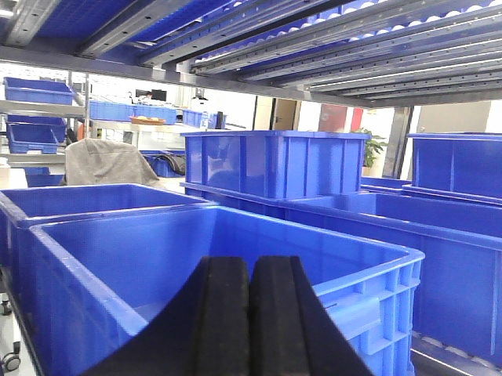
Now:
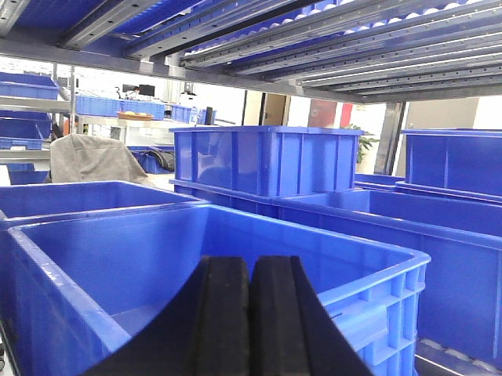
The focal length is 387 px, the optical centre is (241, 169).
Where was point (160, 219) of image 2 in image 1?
[170, 219]
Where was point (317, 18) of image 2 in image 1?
[322, 26]
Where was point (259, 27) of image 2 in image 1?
[266, 36]
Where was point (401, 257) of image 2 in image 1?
[397, 254]
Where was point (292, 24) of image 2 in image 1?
[298, 32]
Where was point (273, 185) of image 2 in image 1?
[280, 187]
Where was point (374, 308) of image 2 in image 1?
[367, 300]
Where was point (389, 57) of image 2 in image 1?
[394, 63]
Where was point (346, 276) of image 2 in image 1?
[346, 273]
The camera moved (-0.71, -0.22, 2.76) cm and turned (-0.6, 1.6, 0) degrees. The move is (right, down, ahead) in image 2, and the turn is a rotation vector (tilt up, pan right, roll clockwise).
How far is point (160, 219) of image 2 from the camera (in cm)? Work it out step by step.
Match in image 1: (170, 219)
Lens distortion: small
With the camera's turn undone = (170, 219) rotated by (0.6, -1.6, 0) degrees = (159, 215)
Disparity in y = 215 − 219 = -4 px, too small to triangulate
Estimated depth ≈ 62.9 cm
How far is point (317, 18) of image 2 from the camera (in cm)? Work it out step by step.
Match in image 1: (322, 26)
Lens distortion: small
With the camera's turn undone = (322, 26) rotated by (0.6, -1.6, 0) degrees = (311, 22)
Disparity in x = 311 − 317 = -6 px, too small to triangulate
Estimated depth ≈ 69.9 cm
